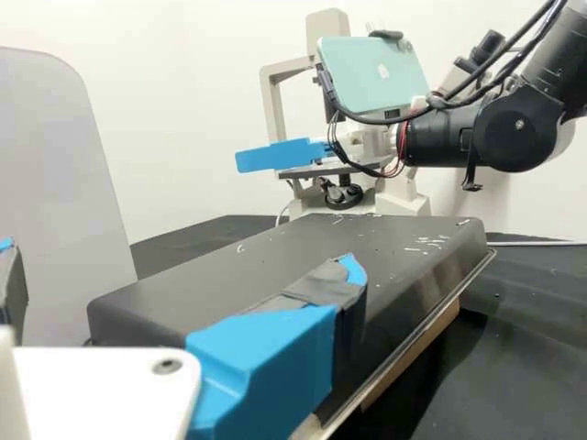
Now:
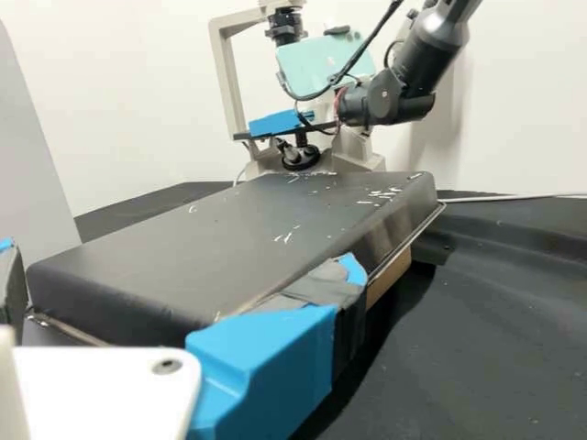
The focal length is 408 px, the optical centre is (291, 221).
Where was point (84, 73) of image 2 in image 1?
[142, 114]
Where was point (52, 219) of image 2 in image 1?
[113, 256]
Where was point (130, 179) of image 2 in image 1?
[178, 211]
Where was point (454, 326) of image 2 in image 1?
[508, 383]
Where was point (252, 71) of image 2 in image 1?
[297, 111]
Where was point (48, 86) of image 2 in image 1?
[109, 126]
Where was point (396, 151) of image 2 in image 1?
[441, 191]
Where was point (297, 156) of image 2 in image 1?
[340, 195]
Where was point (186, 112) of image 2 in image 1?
[233, 149]
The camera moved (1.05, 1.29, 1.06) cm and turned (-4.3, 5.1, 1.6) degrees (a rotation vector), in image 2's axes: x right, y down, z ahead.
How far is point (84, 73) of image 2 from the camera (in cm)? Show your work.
In image 1: (142, 114)
Lens distortion: small
With the camera's turn undone = (142, 114) rotated by (4.3, -5.1, -1.6) degrees = (92, 81)
Disparity in x = 92 - 84 = 8 px, too small to triangulate
Depth ≈ 107.2 cm
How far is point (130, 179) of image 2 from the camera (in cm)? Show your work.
In image 1: (178, 211)
Lens distortion: small
With the camera's turn undone = (178, 211) rotated by (4.3, -5.1, -1.6) degrees = (136, 183)
Disparity in x = 136 - 130 = 6 px, too small to triangulate
Depth ≈ 120.1 cm
